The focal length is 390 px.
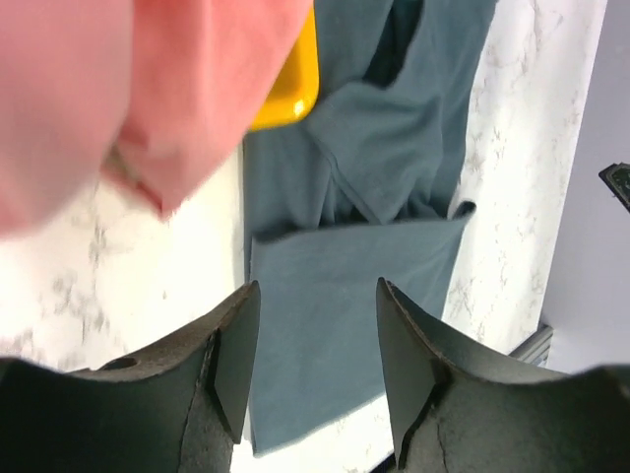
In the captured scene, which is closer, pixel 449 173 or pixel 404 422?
pixel 404 422

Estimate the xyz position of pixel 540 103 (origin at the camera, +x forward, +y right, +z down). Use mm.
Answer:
(452, 261, -159)

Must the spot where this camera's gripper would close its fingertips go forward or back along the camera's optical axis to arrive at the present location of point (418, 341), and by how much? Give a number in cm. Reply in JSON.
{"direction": "back", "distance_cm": 6.5}

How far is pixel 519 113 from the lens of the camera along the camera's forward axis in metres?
0.430

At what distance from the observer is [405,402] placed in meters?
0.091

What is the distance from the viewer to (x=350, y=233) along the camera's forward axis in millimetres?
303

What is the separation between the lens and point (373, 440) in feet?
1.573

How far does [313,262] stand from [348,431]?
0.806ft

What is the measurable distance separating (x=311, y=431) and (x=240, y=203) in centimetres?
23.0

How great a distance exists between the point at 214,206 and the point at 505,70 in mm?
328

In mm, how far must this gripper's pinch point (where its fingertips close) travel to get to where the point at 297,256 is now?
141

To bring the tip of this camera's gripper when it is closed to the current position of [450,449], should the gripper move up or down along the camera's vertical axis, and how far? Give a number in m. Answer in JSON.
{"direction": "down", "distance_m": 0.017}

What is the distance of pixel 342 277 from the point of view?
0.320 m

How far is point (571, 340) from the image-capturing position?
0.735 metres

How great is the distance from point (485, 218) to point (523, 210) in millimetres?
91

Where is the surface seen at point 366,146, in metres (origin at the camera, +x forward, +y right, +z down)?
(0.276, 0.033, -0.066)

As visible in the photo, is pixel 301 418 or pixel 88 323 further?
pixel 301 418

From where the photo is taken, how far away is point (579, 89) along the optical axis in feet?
1.639

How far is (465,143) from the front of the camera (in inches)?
15.05

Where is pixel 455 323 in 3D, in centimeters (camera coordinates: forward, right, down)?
(50.2, 17.6, 11.2)

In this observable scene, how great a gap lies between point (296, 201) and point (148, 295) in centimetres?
11.5

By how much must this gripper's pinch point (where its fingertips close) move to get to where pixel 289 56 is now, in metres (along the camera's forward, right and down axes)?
(0.033, -0.013, -0.105)

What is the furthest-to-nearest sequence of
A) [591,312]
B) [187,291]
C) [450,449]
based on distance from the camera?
[591,312] → [187,291] → [450,449]

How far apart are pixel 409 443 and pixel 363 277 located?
249 mm

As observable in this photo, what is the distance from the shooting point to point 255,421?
315 millimetres

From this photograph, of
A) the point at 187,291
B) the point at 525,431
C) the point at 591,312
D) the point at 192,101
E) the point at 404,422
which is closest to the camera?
the point at 525,431

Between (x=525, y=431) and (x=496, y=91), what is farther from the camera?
(x=496, y=91)
